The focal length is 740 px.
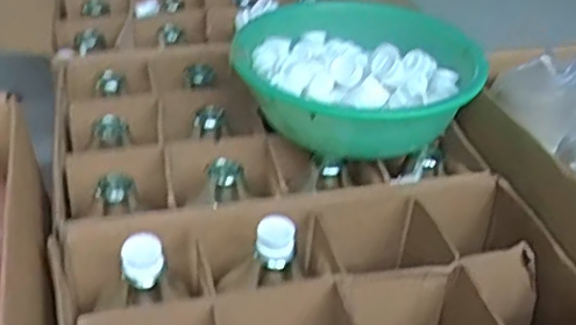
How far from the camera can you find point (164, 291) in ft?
2.806

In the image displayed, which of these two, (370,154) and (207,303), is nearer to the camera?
(207,303)

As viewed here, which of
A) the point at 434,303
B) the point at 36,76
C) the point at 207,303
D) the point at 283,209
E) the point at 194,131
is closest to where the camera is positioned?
the point at 207,303

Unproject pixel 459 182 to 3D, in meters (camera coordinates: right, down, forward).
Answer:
(0.237, 0.027, 1.015)

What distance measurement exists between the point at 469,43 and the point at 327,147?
0.890 ft

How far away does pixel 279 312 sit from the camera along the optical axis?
2.723 ft

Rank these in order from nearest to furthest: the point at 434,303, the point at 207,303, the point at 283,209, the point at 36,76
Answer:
the point at 207,303, the point at 434,303, the point at 283,209, the point at 36,76

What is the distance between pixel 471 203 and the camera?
101.7 centimetres

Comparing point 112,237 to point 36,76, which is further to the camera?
point 36,76

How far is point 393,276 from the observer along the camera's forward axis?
2.767 ft

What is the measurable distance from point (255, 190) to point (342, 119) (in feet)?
0.644

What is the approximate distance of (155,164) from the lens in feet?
3.430

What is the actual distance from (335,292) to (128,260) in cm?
23.4

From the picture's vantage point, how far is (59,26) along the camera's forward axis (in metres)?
1.518

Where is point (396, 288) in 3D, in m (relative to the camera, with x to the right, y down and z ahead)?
(0.125, 0.146, 0.849)

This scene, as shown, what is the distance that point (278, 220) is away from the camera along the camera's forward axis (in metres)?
0.847

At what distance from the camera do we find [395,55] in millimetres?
1091

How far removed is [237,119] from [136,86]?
0.176m

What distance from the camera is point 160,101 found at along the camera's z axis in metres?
1.150

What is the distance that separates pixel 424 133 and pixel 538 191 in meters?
0.163

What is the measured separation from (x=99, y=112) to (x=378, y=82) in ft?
1.411

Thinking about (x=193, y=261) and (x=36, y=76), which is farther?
(x=36, y=76)

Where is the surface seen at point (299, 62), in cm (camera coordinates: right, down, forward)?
(1.7, -14.5, 107.1)
